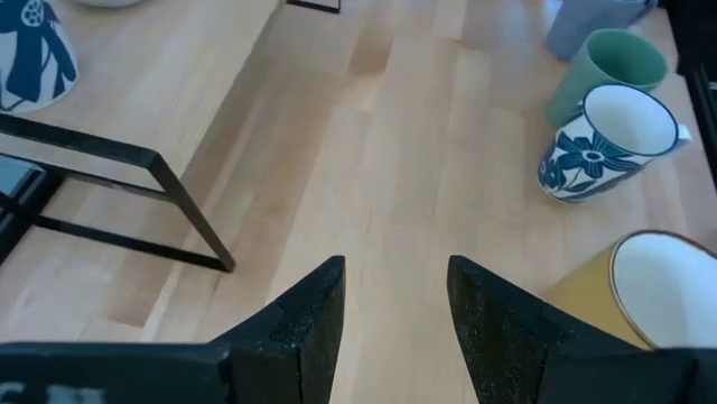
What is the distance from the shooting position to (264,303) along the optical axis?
33.3cm

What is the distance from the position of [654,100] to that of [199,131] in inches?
15.87

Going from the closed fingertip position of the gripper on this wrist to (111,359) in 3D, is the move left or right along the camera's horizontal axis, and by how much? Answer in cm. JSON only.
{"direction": "left", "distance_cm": 3.5}

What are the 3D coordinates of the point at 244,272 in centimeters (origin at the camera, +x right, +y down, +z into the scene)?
(-11.1, 6.3, 34.5)

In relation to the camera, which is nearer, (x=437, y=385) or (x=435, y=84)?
(x=437, y=385)

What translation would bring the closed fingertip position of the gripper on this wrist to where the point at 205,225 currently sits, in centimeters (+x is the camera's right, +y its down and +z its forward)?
(-12.2, -0.5, 15.1)

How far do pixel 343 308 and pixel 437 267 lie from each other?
0.922ft

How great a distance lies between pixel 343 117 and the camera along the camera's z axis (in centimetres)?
44.2

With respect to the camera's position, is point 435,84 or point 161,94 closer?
point 161,94

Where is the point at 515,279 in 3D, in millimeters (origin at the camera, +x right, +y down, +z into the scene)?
(155, 74, 363)

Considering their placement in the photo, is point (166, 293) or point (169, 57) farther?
point (166, 293)

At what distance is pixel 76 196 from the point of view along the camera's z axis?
36.6 cm

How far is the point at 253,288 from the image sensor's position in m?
0.338

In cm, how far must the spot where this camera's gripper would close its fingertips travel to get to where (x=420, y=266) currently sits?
26.0

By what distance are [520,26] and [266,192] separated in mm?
466

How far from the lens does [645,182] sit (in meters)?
0.435

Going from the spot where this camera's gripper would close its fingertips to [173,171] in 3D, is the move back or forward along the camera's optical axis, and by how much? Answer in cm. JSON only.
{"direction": "forward", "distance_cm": 11.0}

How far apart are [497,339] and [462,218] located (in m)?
0.329

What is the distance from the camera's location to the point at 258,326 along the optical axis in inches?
2.51

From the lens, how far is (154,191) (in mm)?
214

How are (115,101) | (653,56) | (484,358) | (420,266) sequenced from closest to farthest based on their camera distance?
(484,358)
(115,101)
(420,266)
(653,56)

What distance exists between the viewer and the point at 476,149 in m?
0.437

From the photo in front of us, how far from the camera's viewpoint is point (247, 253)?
0.353 metres

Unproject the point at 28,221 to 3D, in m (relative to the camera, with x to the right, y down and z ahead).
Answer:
(-0.321, 0.015, 0.345)

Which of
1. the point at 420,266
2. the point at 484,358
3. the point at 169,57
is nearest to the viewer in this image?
the point at 484,358

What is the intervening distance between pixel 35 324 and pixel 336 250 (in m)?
0.267

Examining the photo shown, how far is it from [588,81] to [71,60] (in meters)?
0.465
